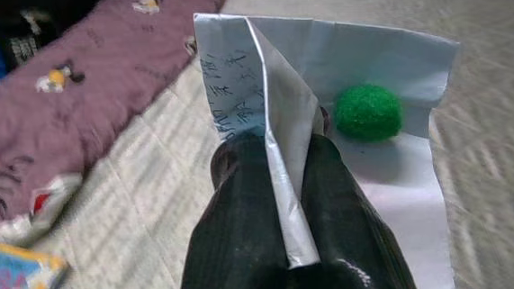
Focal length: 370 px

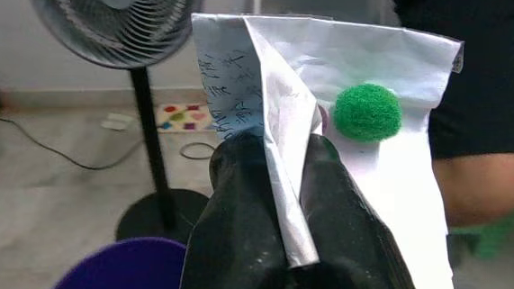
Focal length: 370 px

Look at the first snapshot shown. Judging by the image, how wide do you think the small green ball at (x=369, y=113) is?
approx. 21 millimeters
